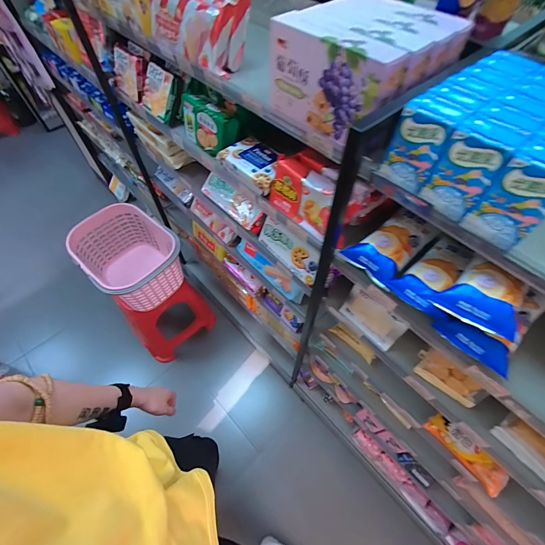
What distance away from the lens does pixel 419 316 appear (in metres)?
0.493

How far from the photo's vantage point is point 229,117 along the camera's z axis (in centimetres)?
68.3

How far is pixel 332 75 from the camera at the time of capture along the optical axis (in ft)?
1.353

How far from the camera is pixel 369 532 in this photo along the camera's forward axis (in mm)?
1329

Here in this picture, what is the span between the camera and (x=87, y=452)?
338mm

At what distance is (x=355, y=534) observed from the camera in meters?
1.343

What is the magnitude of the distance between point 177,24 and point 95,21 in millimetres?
399

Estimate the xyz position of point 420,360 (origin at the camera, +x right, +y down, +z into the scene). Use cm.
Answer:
(31.9, 19.0, 64.2)

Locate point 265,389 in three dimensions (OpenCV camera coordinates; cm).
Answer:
(-3.7, 60.0, 152.2)

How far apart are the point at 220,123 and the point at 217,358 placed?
4.229 feet

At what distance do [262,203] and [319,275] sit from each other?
0.673ft

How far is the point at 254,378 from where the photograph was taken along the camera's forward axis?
1.530 m

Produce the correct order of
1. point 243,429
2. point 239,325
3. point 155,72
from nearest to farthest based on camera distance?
point 155,72, point 243,429, point 239,325

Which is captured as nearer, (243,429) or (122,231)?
(122,231)

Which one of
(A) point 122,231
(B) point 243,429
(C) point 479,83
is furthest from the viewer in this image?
(B) point 243,429

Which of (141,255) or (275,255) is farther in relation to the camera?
(141,255)

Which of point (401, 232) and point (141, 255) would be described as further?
point (141, 255)

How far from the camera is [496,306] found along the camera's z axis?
15.75 inches

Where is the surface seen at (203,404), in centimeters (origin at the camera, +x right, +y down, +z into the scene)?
(-35.0, 67.4, 151.7)

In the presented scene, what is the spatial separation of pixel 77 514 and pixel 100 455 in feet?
0.206

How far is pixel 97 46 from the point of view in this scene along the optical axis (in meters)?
0.882

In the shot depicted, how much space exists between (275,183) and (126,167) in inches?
45.51

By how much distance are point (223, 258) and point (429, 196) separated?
85.8cm
